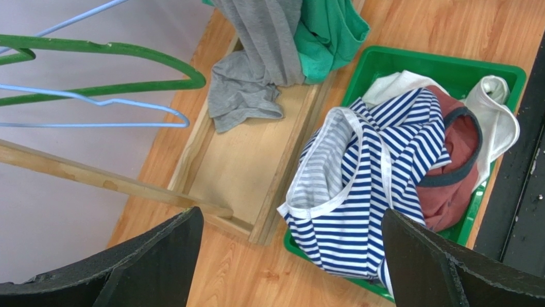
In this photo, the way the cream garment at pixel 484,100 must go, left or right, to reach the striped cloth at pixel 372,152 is left.
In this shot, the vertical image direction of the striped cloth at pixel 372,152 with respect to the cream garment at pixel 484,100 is down.
